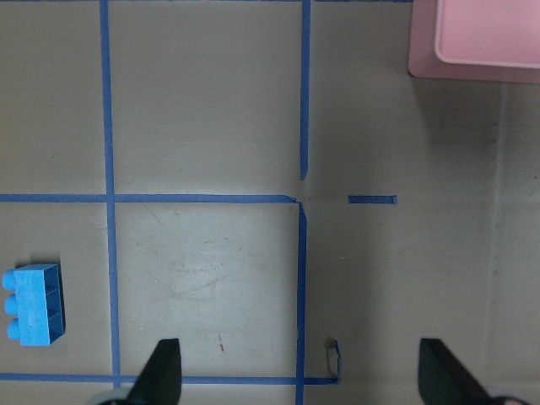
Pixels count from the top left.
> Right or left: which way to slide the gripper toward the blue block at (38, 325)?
left
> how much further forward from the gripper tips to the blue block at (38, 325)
0.297 m
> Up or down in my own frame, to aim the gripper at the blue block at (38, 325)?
down
